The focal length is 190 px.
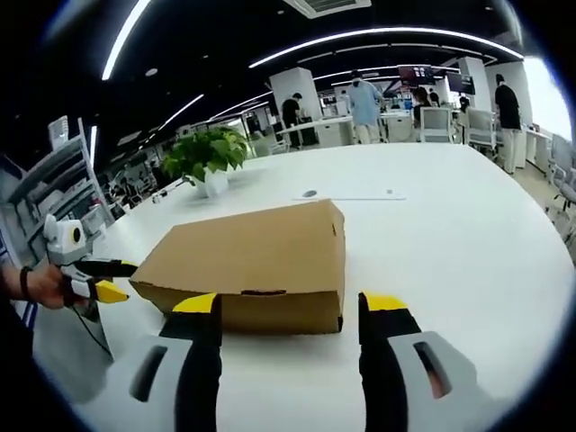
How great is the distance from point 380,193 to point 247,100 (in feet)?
19.787

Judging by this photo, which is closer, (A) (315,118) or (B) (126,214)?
(B) (126,214)

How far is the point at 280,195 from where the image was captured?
55.5 cm

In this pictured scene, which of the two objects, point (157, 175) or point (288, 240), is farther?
point (157, 175)

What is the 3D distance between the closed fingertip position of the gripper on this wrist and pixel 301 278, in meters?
0.019

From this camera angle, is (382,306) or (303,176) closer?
(382,306)

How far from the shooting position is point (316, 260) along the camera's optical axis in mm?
161

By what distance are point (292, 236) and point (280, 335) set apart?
12.0 centimetres

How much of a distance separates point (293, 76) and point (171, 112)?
382.8cm

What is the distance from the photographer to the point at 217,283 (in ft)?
0.532

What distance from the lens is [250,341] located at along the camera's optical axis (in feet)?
0.613

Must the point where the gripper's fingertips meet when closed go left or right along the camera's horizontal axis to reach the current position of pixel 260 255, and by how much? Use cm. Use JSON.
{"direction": "left", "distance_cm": 4.0}

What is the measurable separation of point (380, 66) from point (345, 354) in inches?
248.03

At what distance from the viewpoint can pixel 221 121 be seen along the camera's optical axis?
5.171 meters

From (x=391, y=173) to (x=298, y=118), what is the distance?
4.827m

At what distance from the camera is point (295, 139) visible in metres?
4.380

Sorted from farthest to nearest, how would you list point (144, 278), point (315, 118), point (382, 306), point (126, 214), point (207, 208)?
1. point (315, 118)
2. point (126, 214)
3. point (207, 208)
4. point (144, 278)
5. point (382, 306)

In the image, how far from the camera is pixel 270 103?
5192mm

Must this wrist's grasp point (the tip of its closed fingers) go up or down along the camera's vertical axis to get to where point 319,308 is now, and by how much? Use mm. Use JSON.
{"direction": "down", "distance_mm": 25}

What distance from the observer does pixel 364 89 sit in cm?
195.7

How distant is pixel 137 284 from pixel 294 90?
5809 mm

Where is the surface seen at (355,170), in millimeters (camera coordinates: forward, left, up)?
(582, -215, 137)

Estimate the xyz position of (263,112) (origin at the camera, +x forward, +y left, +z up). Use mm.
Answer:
(5299, 798, 3139)

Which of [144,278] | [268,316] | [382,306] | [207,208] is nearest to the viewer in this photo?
[382,306]

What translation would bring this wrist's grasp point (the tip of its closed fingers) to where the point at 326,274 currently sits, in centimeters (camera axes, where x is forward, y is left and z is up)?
(1.5, -1.8, 0.6)

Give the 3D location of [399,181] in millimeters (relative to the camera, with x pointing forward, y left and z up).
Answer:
(440, -293, 83)

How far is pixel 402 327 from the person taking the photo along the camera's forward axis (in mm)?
62
